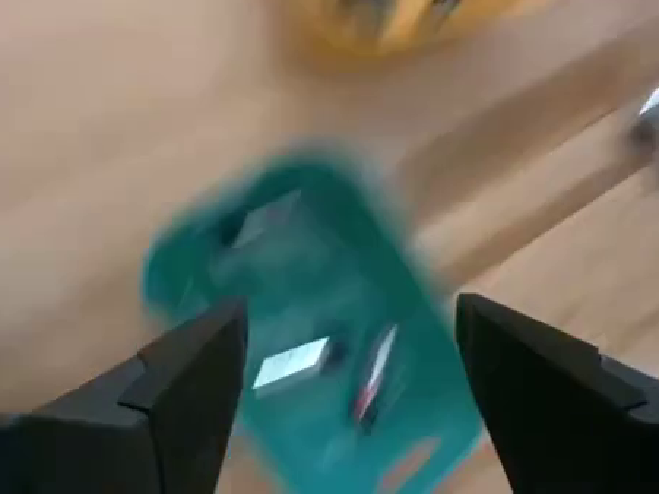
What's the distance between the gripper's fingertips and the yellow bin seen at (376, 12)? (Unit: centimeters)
Roughly 21.5 cm.

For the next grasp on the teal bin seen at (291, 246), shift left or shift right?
Left.

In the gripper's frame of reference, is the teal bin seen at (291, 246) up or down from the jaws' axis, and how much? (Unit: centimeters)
3.7 cm down.

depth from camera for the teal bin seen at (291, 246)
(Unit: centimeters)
Roughly 25.5 cm.

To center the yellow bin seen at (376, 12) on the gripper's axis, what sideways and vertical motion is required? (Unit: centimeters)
2.3 cm to the right, then 8.3 cm up.

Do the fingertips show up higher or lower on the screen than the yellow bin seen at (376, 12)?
Lower.

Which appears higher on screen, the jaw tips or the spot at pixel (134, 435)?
The jaw tips.

